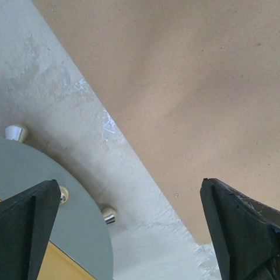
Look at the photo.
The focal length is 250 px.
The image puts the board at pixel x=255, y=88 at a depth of 22.3 centimeters.
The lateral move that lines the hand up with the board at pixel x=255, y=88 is 10.7 centimeters right.
